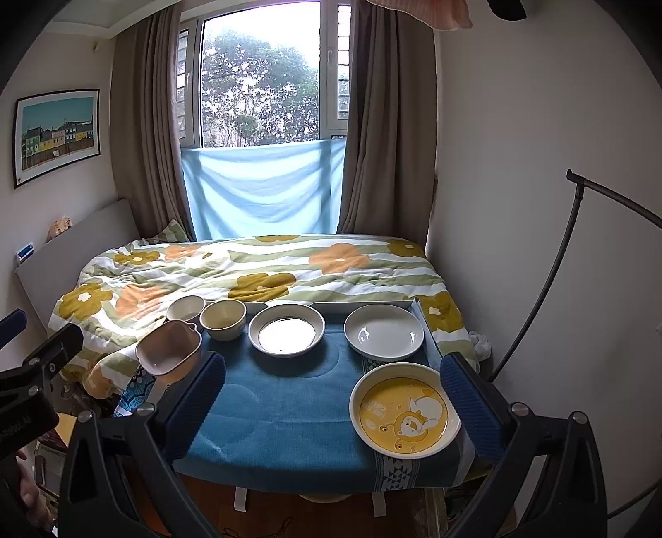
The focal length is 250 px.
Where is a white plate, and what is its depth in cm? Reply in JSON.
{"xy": [384, 333], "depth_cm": 58.8}
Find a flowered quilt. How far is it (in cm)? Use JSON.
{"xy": [125, 290], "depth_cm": 94.0}
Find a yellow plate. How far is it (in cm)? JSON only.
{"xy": [403, 413], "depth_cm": 39.3}
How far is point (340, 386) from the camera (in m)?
0.463
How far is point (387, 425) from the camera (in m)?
0.374
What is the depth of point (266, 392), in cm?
44.4
